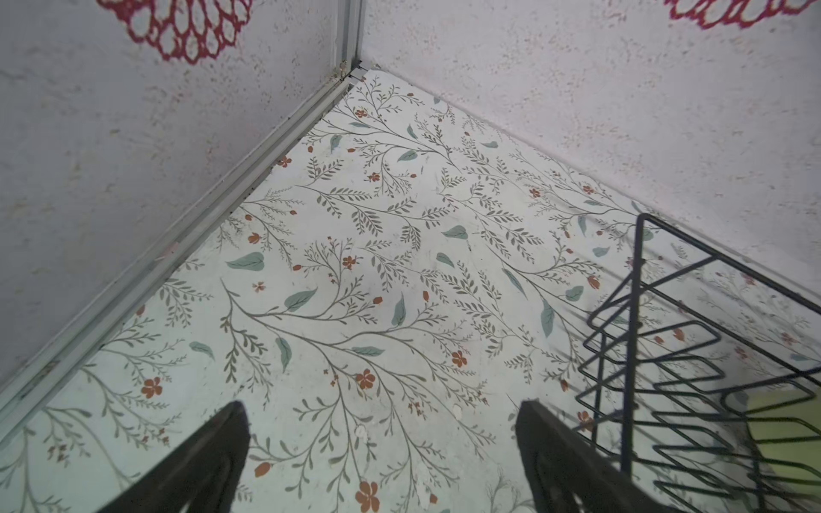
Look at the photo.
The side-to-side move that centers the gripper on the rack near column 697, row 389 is 31 cm to the right.
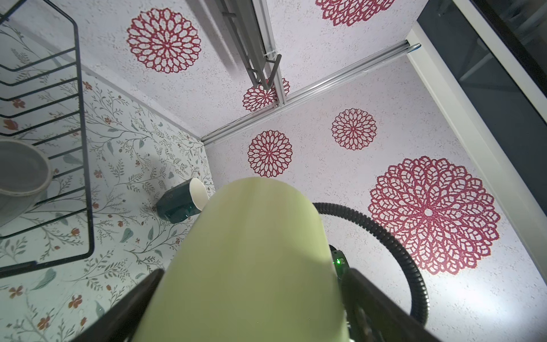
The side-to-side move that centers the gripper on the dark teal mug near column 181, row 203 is 17 cm to the left.
